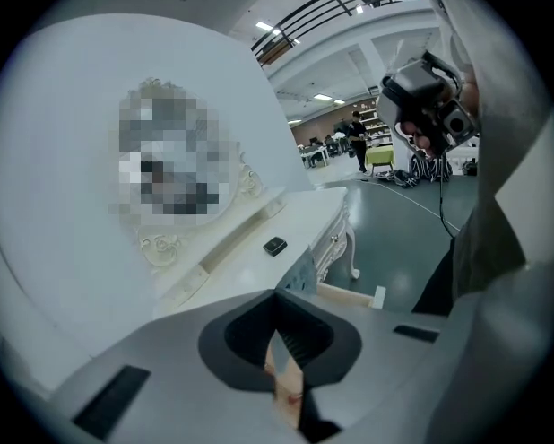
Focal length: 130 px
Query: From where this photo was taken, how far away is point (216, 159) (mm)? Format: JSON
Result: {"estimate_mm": 580}
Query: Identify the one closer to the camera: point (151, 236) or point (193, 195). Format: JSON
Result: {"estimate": "point (151, 236)"}
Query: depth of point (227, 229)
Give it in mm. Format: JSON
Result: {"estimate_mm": 538}
